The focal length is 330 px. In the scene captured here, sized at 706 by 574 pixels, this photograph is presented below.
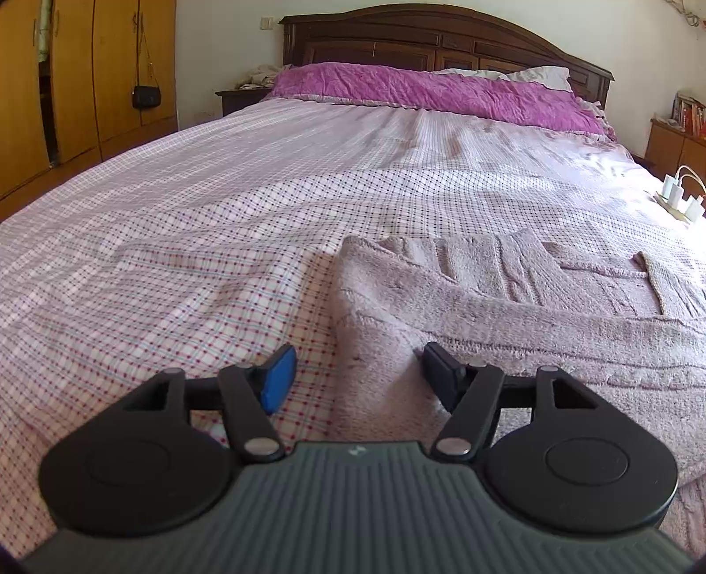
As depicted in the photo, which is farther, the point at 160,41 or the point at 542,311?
the point at 160,41

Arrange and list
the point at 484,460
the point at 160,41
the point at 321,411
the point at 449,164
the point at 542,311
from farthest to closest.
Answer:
1. the point at 160,41
2. the point at 449,164
3. the point at 542,311
4. the point at 321,411
5. the point at 484,460

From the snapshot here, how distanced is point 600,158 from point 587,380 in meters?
1.143

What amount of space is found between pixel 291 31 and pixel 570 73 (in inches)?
70.04

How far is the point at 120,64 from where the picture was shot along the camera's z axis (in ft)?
4.278

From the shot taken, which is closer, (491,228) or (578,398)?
(578,398)

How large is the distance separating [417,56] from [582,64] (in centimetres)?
109.7

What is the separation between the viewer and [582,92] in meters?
1.476

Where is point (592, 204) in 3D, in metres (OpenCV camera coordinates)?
(0.363, -0.106, 0.405)

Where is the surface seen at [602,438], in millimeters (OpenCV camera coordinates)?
(55, 38, 52)

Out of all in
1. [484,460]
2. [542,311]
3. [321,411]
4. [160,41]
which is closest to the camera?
[484,460]

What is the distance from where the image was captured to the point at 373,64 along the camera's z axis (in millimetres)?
1631

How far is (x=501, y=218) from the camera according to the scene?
31.9 cm

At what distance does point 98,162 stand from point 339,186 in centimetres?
194.2

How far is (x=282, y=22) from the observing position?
1.590 metres

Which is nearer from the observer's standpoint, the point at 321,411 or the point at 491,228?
the point at 321,411

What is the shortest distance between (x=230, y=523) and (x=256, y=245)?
211 millimetres

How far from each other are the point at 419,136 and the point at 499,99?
91.0 centimetres

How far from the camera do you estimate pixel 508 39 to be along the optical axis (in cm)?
143.7

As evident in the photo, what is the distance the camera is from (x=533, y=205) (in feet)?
1.119

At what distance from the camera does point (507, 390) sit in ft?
0.297

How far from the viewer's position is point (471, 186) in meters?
0.382

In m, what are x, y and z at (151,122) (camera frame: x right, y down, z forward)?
(-1.439, -1.043, 1.774)
